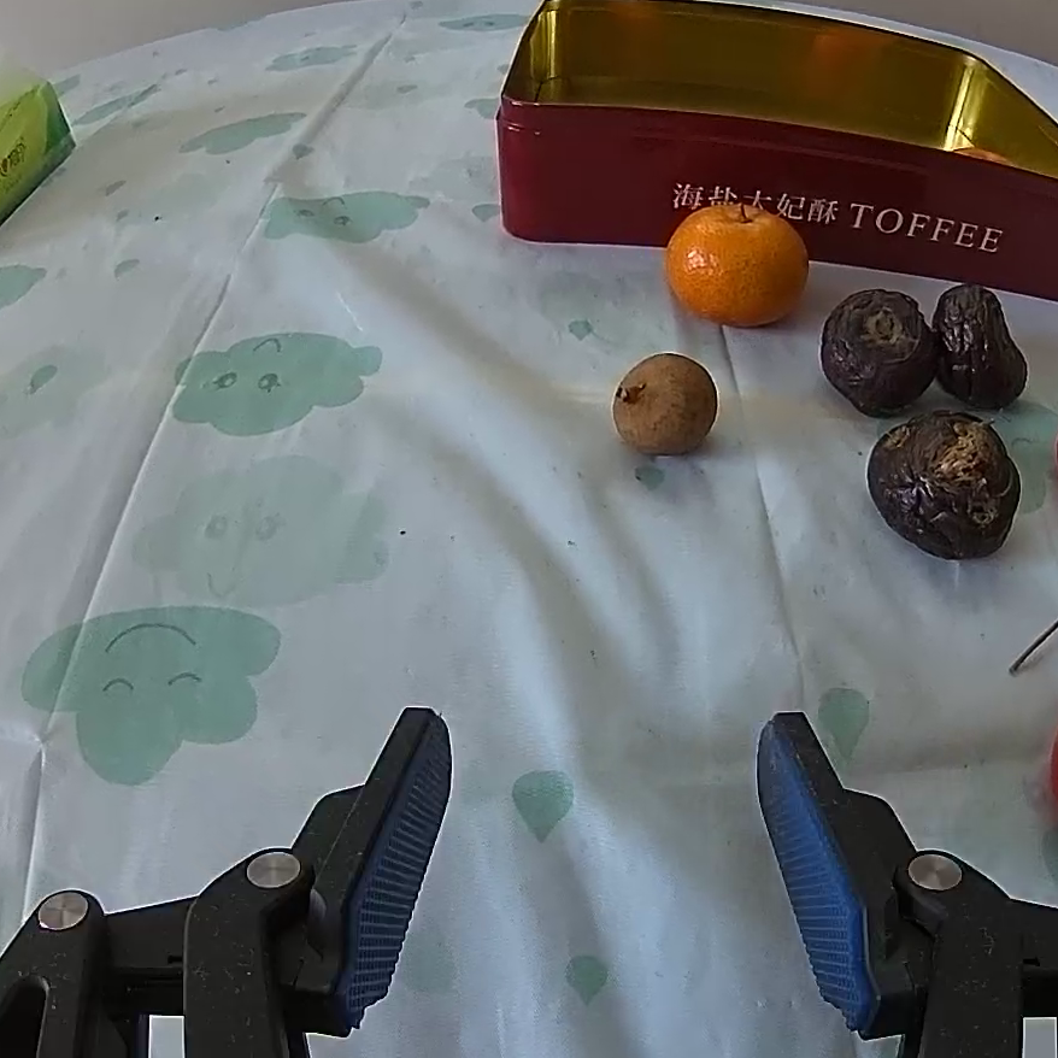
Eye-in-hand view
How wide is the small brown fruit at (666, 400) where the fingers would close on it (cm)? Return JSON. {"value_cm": 2.5}
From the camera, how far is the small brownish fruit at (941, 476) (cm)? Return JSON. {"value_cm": 15.8}
